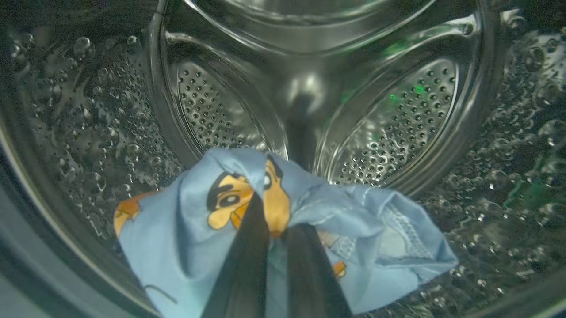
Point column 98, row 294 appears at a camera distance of 15.6 centimeters.
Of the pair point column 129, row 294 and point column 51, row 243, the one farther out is point column 129, row 294.
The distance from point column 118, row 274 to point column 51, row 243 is 5.4 centimeters.
